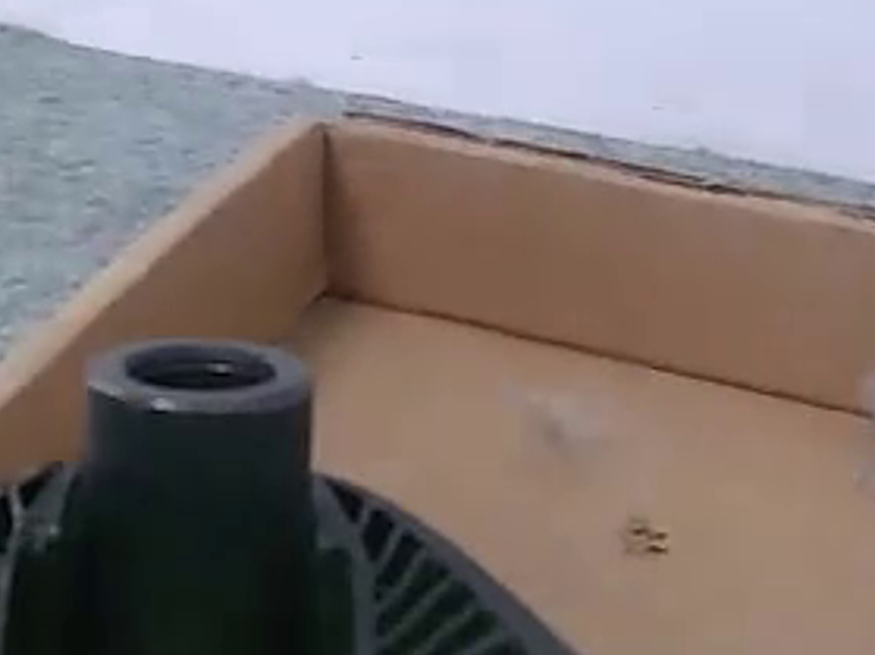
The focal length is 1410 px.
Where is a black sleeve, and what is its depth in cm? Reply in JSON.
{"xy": [196, 509], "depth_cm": 11.0}
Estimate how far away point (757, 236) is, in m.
0.298
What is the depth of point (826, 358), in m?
0.302
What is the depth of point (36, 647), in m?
0.109
